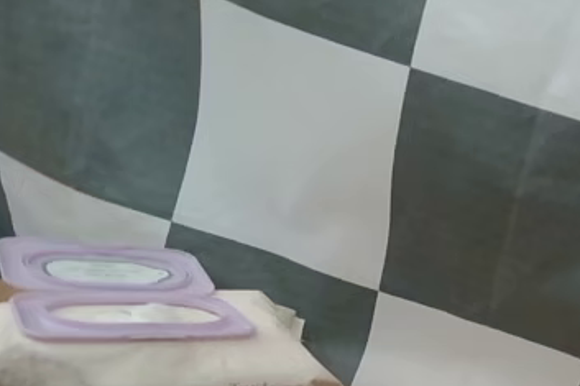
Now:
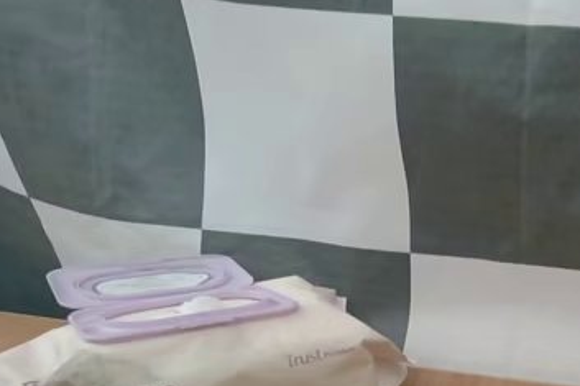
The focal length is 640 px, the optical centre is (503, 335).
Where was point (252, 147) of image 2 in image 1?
[241, 154]
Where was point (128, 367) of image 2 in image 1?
[64, 369]
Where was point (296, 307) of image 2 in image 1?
[252, 332]
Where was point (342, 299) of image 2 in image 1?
[300, 322]
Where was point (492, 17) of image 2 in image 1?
[506, 92]
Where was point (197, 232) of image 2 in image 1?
[166, 223]
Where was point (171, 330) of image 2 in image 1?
[118, 338]
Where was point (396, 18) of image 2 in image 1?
[413, 71]
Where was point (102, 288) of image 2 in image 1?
[53, 268]
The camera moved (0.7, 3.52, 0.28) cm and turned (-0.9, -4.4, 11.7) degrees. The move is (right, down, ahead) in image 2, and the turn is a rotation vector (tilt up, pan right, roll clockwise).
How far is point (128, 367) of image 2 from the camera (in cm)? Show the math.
In image 1: (64, 369)
Lens distortion: too large to triangulate
Depth by eye ≈ 31.0 cm
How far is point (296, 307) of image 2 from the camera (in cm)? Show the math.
In image 1: (252, 332)
Lens distortion: small
With the camera's turn undone = (252, 332) rotated by (0.9, 4.4, -11.7) degrees = (310, 367)
Parallax in y = 367 - 307 = 60 px
Pixels from centre = 367 - 335 = 32 px
Depth = (focal length · move down - pixels from centre · move ahead) / parallax = (640 · 3.52 - 32 · 0.28) / 60 = (2252.8 - 8.96) / 60 = 2243.84 / 60 = 37.4 cm
